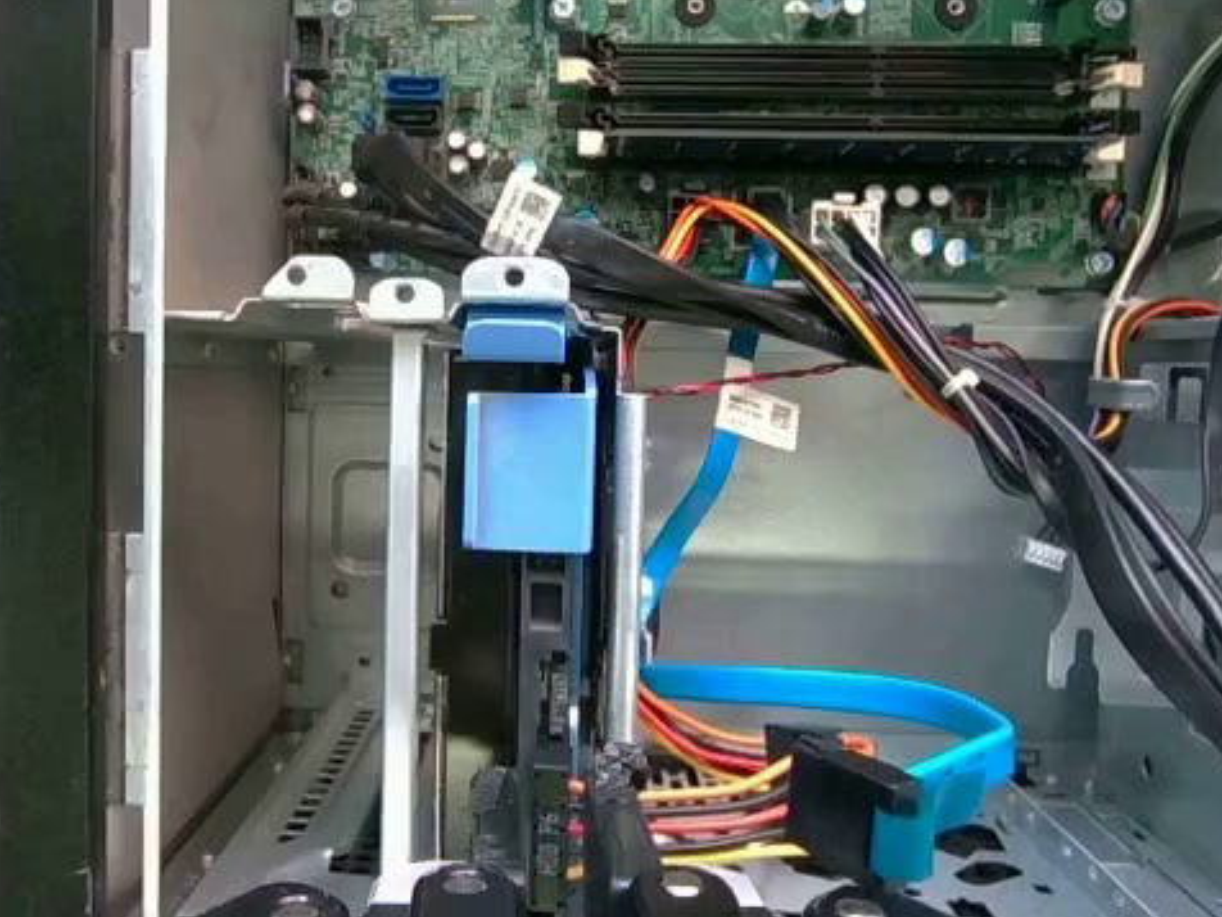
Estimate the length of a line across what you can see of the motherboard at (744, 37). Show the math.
Actual span ≈ 24.2 cm
Edges: (293, 37), (1130, 37)
Span in pixels = 1130 − 293 = 837 px
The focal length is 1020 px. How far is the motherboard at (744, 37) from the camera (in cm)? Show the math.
Distance = focal length × actual span / span in pixels = 1020 × 24.2 / 837 = 29.5 cm
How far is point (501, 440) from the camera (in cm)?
16.7
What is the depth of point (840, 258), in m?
0.263
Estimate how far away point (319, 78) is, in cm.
30.5
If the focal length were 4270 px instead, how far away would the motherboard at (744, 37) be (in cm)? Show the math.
Distance = focal length × actual span / span in pixels = 4270 × 24.2 / 837 = 123.5 cm
